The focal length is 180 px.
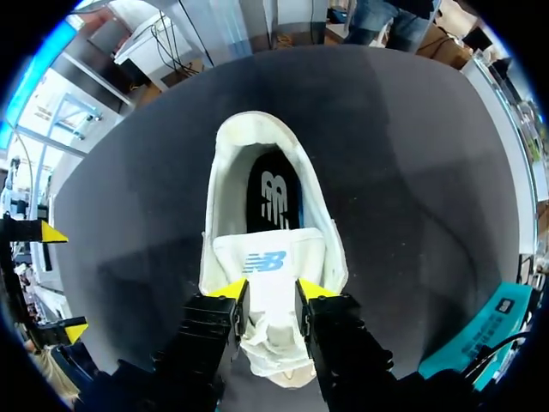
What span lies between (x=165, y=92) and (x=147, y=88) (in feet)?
5.606

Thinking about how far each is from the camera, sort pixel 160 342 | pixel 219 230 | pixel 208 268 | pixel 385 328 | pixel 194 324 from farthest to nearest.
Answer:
1. pixel 160 342
2. pixel 385 328
3. pixel 219 230
4. pixel 208 268
5. pixel 194 324

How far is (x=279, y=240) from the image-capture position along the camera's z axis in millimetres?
108

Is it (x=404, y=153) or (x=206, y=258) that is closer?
(x=206, y=258)

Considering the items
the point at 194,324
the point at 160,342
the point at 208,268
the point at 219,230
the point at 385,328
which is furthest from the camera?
the point at 160,342

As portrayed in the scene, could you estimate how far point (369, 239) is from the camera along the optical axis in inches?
7.80

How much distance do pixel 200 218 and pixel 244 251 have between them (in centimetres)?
13.5

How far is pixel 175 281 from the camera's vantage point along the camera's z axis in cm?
21.7

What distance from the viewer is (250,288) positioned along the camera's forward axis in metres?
0.110

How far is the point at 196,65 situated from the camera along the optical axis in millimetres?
755

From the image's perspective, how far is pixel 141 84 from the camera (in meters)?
1.182

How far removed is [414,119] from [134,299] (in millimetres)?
574

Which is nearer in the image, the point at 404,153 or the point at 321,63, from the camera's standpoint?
the point at 404,153

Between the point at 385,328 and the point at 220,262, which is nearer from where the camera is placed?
the point at 220,262

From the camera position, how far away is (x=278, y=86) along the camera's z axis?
0.760ft

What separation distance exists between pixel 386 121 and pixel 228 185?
24.4cm

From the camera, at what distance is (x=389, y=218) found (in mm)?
197

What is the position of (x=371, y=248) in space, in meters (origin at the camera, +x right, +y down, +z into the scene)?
(0.121, 0.047, 0.196)

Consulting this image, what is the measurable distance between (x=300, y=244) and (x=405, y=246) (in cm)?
18.1

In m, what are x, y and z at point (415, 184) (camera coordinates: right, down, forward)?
(0.202, -0.036, 0.197)

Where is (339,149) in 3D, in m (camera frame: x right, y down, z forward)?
(0.085, -0.077, 0.213)

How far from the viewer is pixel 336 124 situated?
0.217 m

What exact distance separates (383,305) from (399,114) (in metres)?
0.287
